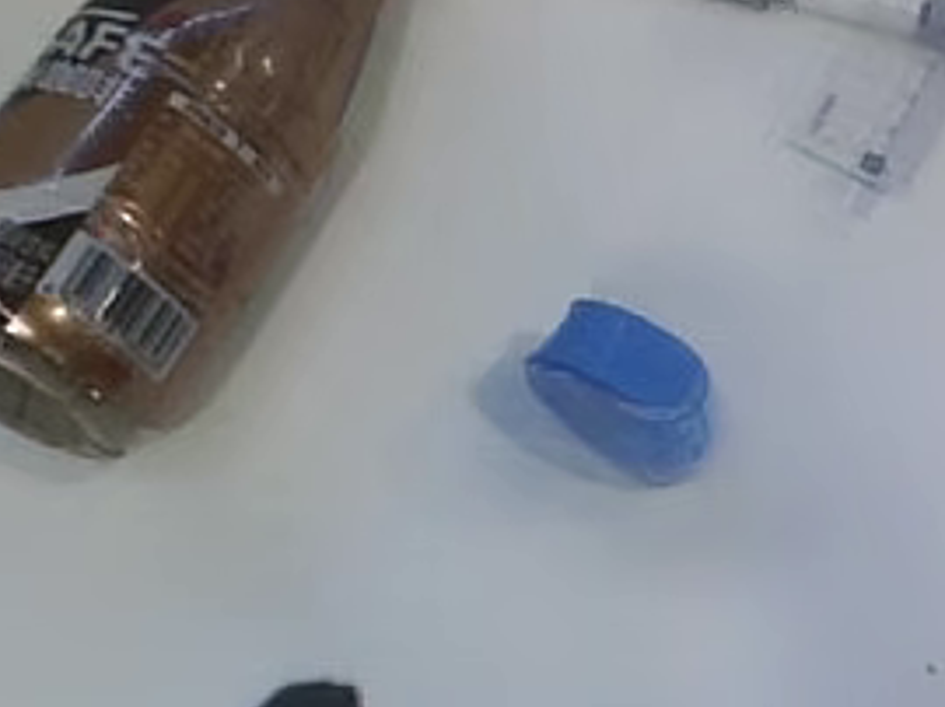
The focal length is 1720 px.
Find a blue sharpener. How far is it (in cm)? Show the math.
Location: (621, 386)
Edge pixels: (558, 328), (704, 454)
Apparent size = sqrt((704 - 558)^2 + (454 - 328)^2) = 193 px
Physical size: about 3.9 cm
Depth = focal length * physical size / apparent size = 1720 * 3.9 / 193 = 34.8 cm
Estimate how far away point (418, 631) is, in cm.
34.6
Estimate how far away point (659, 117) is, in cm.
39.5
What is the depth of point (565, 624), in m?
0.349
